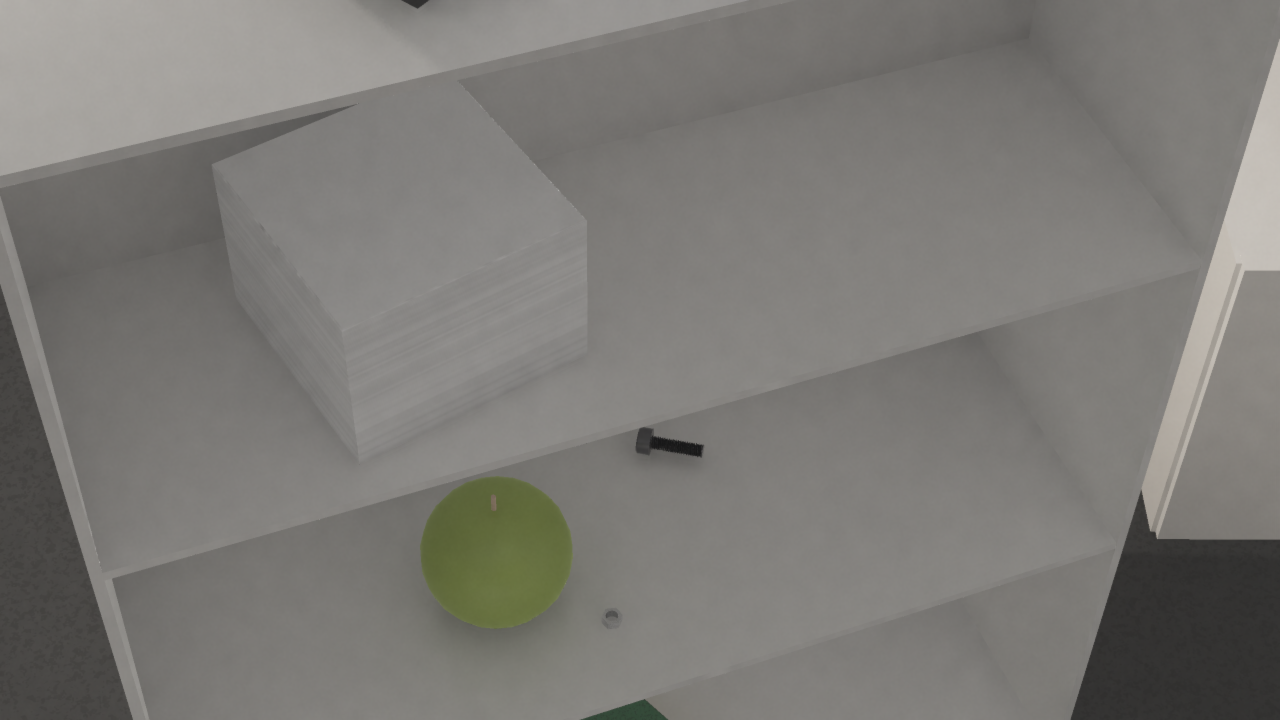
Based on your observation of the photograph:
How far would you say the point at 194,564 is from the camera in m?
1.129

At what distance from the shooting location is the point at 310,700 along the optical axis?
42.29 inches

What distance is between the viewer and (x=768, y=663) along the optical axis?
1353 mm

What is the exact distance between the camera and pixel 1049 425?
1.189 meters

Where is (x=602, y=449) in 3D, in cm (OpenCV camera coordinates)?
(-2.1, 5.0, 118.6)

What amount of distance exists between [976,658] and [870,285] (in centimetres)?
46.1

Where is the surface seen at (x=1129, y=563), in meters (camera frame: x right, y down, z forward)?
(0.327, 0.136, 1.416)

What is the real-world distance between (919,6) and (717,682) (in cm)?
49.0

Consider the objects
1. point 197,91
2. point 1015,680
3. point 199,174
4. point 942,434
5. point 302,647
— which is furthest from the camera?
point 1015,680

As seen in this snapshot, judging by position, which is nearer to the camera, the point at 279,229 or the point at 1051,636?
the point at 279,229

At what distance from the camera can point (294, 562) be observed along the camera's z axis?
1131 mm

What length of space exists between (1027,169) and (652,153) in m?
0.181

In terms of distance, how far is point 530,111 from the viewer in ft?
3.278

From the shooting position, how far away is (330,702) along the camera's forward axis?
42.26 inches

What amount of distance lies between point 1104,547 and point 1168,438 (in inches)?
10.44

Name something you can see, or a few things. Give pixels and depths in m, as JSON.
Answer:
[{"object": "nut", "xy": [611, 623], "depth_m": 1.102}]

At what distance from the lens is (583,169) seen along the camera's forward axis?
1020 mm

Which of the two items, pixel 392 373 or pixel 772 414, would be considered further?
pixel 772 414
